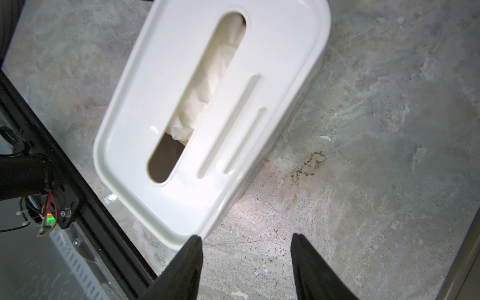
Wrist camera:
Operator: Should the TCP slide left or right to align with the white plastic tissue box located at (x=280, y=65)? Answer in a sentence.
Robot: With the gripper as reference, the white plastic tissue box located at (x=280, y=65) sits to the right.
Operator: How far are the pincers' tips from the crumpled white tissue paper located at (x=207, y=85)? A rough figure will do. Reply in plain English.
Robot: Distance from the fingertips to the crumpled white tissue paper located at (x=207, y=85): 4 inches.
Operator: Tell me the along-axis distance from the gripper's tips to the white plastic tissue box located at (x=280, y=65). A rough figure will do. Answer in a sentence.
Robot: Moving straight along its axis, the tool tip reaches the level of the white plastic tissue box located at (x=280, y=65) after 2 inches.
